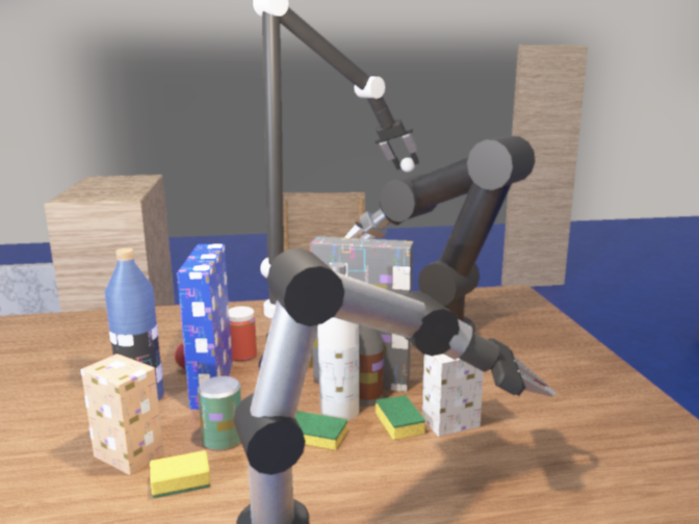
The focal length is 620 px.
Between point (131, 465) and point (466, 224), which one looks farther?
point (466, 224)

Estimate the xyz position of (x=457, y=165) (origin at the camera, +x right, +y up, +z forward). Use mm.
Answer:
(246, 219, 1409)

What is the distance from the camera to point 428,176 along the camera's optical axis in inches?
58.59

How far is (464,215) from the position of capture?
139.9cm

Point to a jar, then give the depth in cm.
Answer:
(242,333), 140.8 cm

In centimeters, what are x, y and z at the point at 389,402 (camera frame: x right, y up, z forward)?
(7.7, -27.0, 118.9)

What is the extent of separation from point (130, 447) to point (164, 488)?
0.10 m

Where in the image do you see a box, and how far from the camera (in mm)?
(123,413), 1002 mm

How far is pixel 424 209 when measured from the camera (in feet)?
5.15

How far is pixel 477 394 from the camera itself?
3.724 feet

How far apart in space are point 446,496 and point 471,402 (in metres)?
0.21

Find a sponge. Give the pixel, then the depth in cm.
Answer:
[179, 474], 98.4 cm

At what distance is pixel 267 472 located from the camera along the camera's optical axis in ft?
2.65

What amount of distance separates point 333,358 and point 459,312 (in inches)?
18.43

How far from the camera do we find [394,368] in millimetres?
1279

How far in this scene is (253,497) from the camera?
33.43 inches

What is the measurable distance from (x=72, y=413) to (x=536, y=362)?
0.99 meters

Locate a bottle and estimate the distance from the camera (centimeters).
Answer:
(370, 366), 120.7 centimeters

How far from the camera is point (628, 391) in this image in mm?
1279

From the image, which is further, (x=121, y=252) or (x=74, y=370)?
(x=74, y=370)
